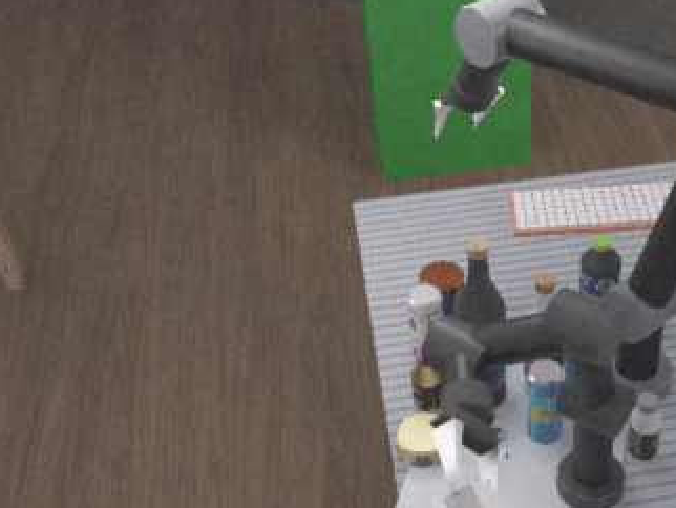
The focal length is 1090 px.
Please tell me the depth of the surface at 385,498 as seen from the camera. Give it in feet. -> About 7.9 feet
depth check: the bottle at 599,267 beyond the surface at 465,381? -> Yes
How far from the camera would you say the can at 416,441 is? Give it in feet. -> About 5.2 feet
I'd like the distance from the camera to the surface at 345,286. Give it in feet. -> About 9.8 feet
What's the depth of the surface at 607,217 in this frame? Give it in feet. -> About 6.5 feet
What's the length of the vector from the bottle at 599,267 to the can at 416,441? Give it in feet. -> About 1.4 feet
farther from camera: the surface at 441,273 or the surface at 429,351? -> The surface at 441,273
Can you tell if the surface at 561,360 is more than 3 feet away from the camera? -> Yes
